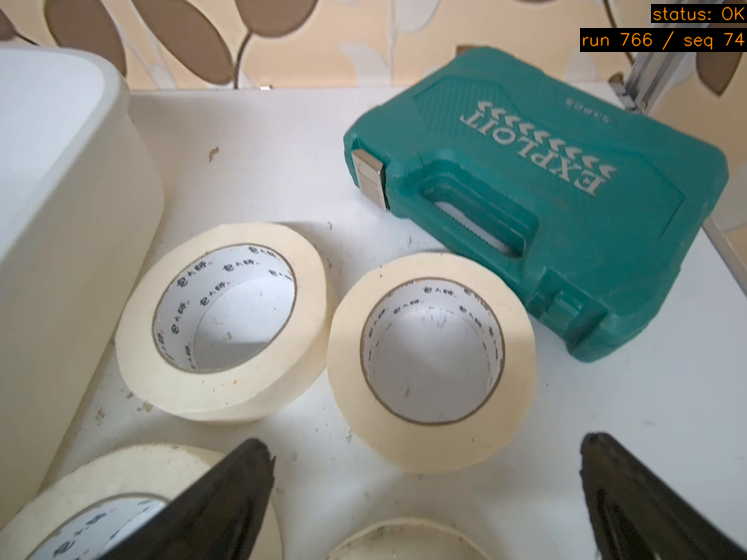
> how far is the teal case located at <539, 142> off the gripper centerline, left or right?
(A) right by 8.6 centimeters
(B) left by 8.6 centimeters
A
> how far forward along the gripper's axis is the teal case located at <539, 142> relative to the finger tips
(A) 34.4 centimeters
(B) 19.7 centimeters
B
